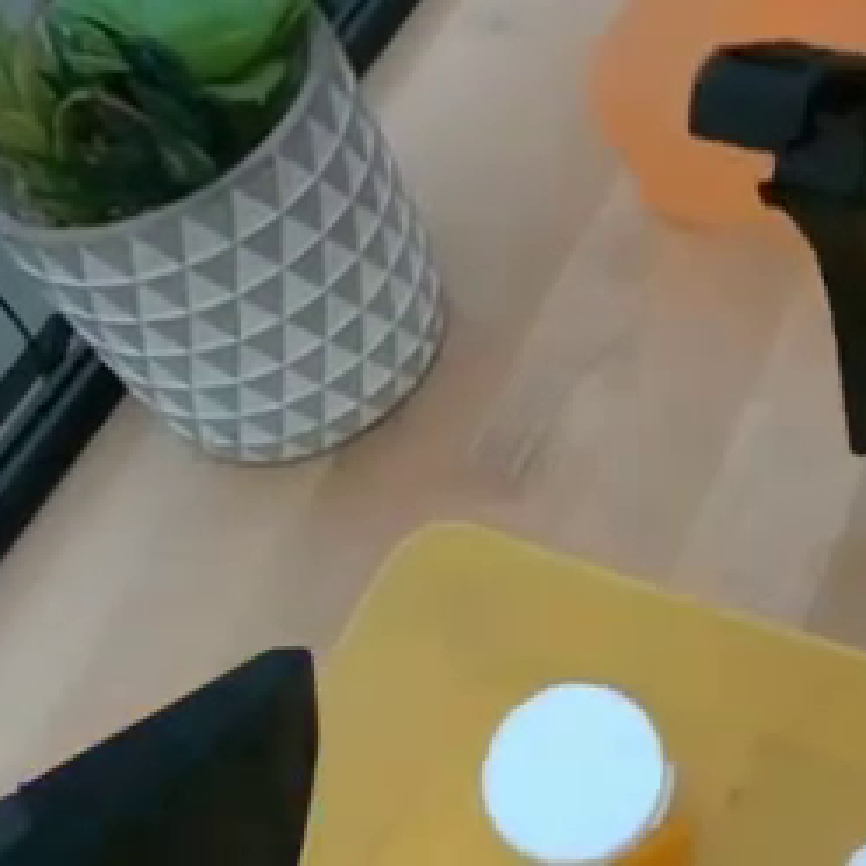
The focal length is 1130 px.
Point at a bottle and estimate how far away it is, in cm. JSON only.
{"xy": [574, 776], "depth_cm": 26.8}
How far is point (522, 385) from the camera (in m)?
0.430
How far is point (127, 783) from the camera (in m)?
0.077
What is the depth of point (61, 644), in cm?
41.2
